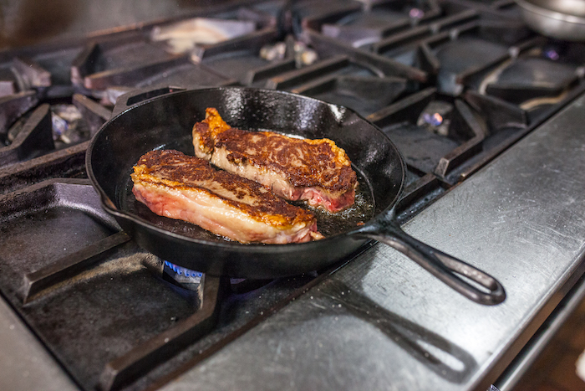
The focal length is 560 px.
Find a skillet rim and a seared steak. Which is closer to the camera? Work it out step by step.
Skillet rim: at (233, 244), depth: about 45.7 cm
Seared steak: at (218, 200), depth: about 55.8 cm
Comparison: 45.7 < 55.8
Answer: skillet rim
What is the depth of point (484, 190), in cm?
63.1
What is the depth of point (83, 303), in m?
0.497
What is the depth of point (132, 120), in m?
0.639
